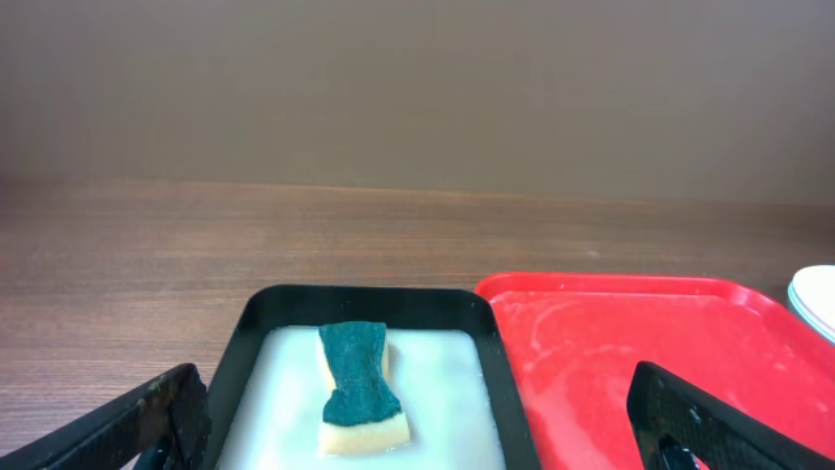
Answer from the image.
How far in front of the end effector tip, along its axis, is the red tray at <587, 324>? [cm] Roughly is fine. The red tray at <587, 324>: 24 cm.
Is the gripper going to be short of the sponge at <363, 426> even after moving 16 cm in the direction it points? no
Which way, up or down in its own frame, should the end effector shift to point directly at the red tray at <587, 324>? Shift down.
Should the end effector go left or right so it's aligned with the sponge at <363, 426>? I'd say left.
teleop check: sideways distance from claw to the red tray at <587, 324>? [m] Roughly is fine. Maybe 0.15 m right.
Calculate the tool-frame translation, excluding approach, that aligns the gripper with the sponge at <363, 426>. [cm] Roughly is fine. You'd move 3 cm left and 14 cm down.
